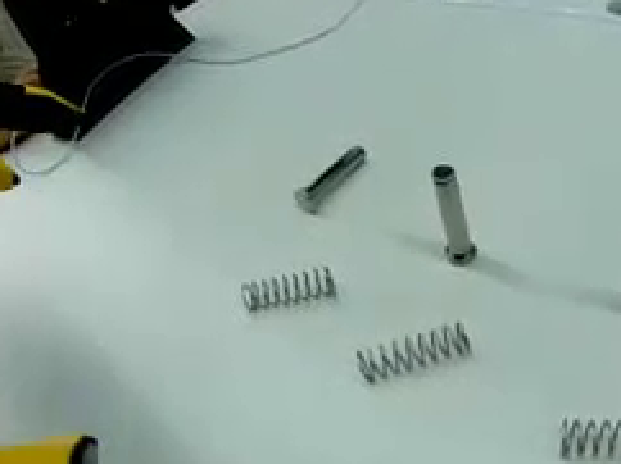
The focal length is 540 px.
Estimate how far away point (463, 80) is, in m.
0.425
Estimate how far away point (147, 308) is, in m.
0.313
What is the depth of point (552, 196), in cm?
30.3
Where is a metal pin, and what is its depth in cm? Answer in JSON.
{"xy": [319, 188], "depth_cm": 34.7}
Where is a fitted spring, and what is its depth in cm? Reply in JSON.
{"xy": [434, 347], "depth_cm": 24.6}
